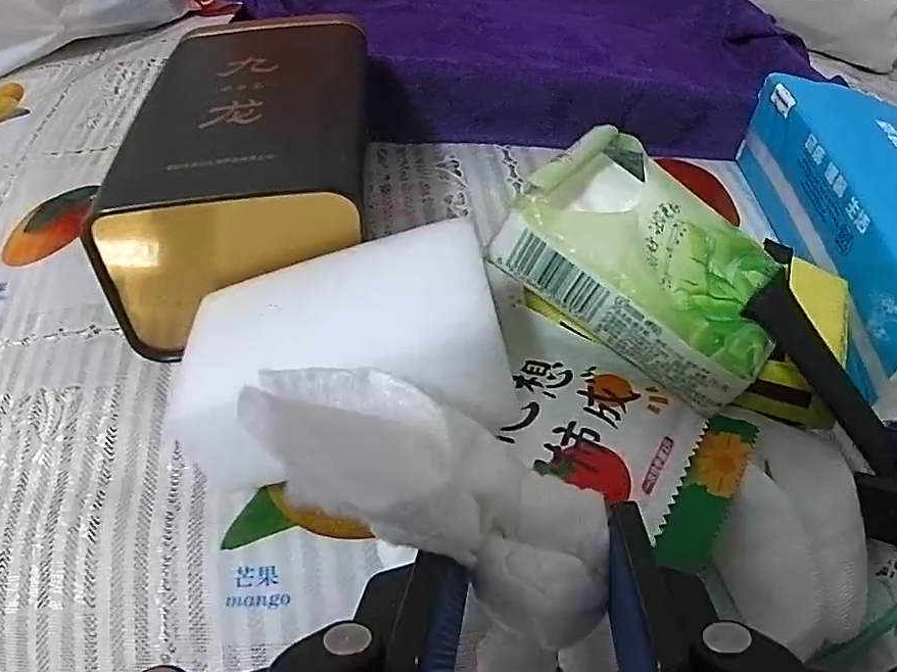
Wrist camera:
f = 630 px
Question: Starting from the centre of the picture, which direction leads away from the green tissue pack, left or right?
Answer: left

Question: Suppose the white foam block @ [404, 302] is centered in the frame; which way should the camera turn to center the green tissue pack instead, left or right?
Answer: right

